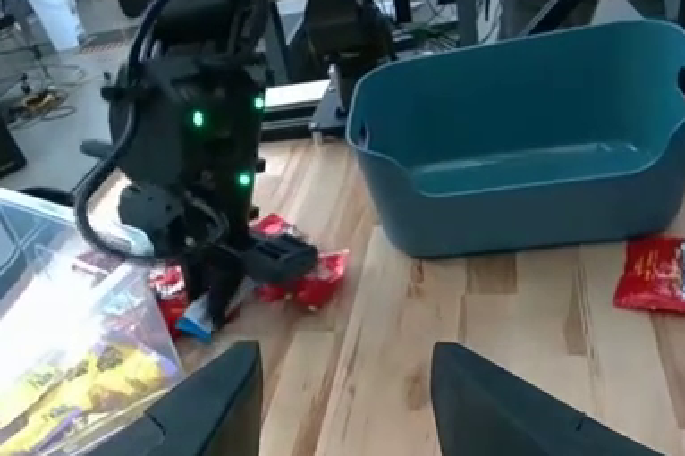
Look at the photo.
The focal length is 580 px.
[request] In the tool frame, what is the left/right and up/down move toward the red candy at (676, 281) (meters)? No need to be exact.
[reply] It's 0.26m to the right and 0.09m down.
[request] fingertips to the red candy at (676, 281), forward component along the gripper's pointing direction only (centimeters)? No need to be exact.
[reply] Something like 30cm.
